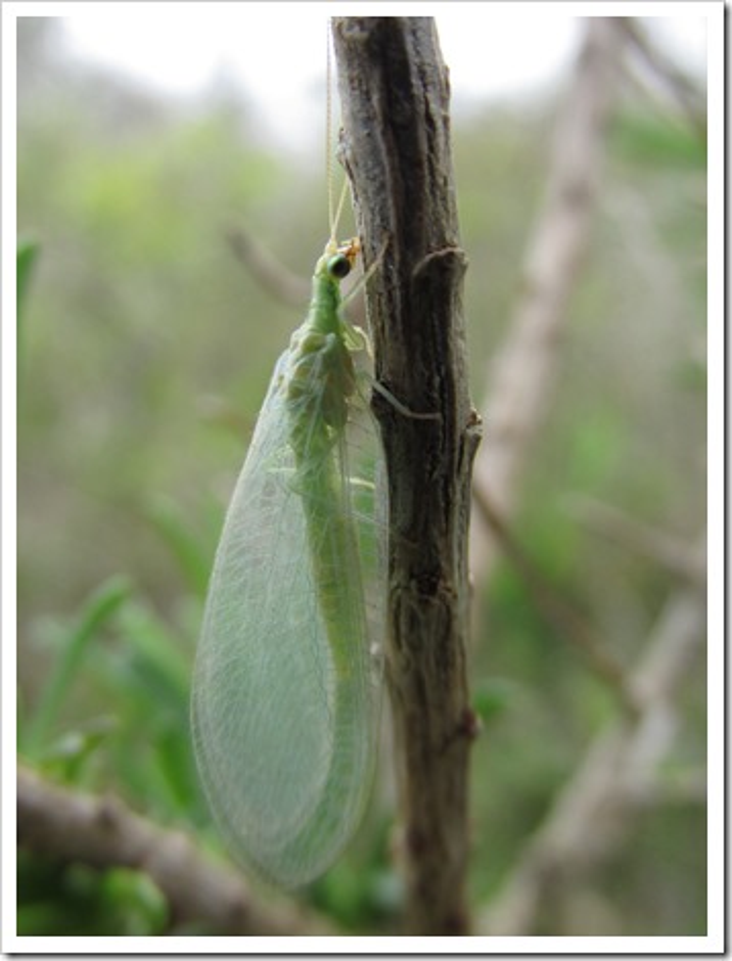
The insect — how long is it, in metres? Just the number. Answer: 0.021
Distance of the thin twig at (544, 287) relative to the insect at (297, 608), in metres? Just the number. Answer: 0.024
Which is closer: the thin twig at (544, 287), the dry stick at (420, 446)? Answer: dry stick
How far off is the insect from whoever took this picture, in metres? Just the number. Answer: 0.046
Edge to edge, how wide is the insect, in metres? Just the number. Answer: 0.005
